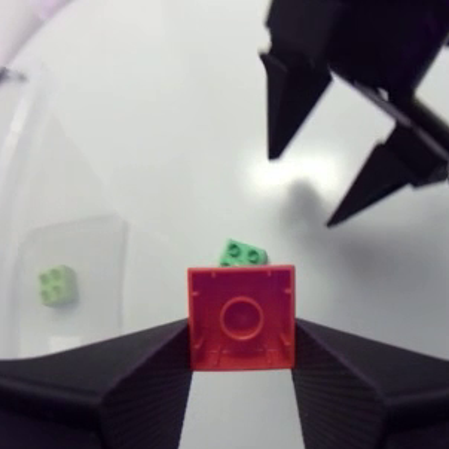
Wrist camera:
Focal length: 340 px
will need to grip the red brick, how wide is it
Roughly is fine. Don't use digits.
Three centimetres
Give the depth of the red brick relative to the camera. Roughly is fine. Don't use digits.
Ten centimetres
